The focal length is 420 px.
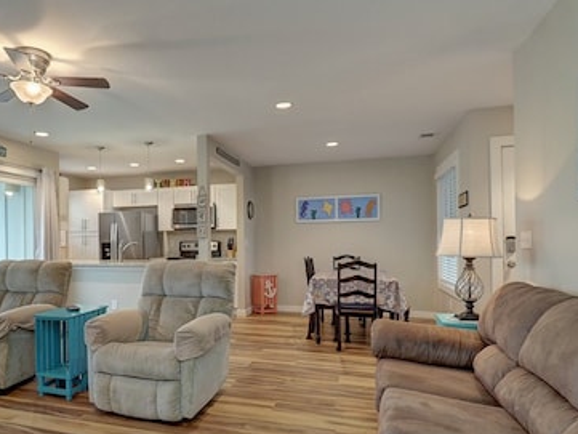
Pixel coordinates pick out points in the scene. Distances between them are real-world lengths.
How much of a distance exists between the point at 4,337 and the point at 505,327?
341 cm

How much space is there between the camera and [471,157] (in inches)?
190

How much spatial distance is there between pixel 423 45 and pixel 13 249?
512 cm

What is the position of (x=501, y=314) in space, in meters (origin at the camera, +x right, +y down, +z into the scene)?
(1.11, 0.55, 2.57)

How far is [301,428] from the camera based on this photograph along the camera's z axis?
273cm

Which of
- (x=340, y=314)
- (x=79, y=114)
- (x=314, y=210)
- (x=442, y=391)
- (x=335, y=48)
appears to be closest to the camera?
(x=442, y=391)

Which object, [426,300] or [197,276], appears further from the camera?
[426,300]

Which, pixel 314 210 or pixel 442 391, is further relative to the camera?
pixel 314 210

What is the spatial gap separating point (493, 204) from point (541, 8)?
2106mm

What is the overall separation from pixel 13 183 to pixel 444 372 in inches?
206

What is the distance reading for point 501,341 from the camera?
2.43 m

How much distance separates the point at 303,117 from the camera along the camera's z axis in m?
4.79

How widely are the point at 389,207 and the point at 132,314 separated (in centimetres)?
522

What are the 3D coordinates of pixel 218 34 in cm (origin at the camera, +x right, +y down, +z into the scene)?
(-49, -117, 275)

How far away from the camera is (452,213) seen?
578 centimetres

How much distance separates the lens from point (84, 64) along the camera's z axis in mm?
2986

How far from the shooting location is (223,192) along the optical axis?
688 cm

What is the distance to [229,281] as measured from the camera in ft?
10.8

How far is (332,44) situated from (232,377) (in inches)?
109

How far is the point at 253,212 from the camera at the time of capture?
287 inches

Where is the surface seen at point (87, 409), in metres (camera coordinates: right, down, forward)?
(-1.47, 1.40, 2.73)

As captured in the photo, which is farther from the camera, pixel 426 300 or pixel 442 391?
pixel 426 300

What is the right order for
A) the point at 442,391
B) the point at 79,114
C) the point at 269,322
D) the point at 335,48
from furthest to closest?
the point at 269,322 > the point at 79,114 > the point at 335,48 > the point at 442,391
